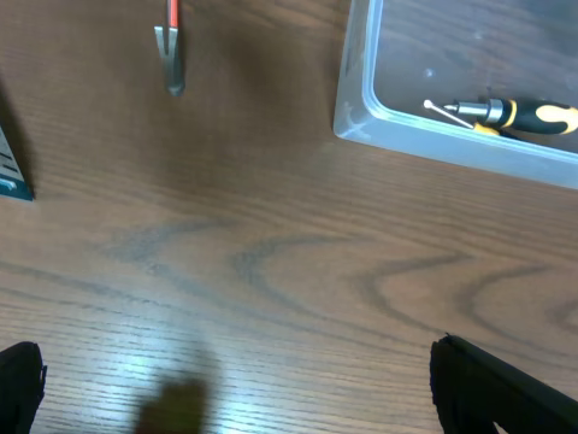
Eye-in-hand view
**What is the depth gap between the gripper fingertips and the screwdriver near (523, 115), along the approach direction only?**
0.287 meters

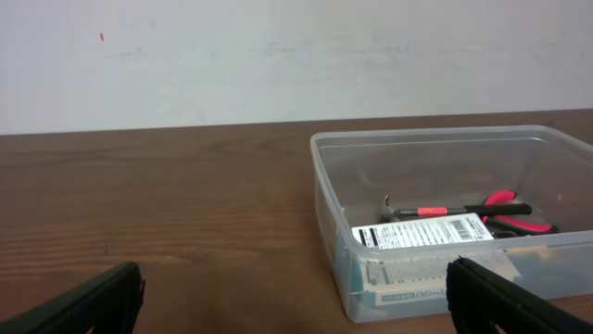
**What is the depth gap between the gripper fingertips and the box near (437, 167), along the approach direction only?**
0.286 meters

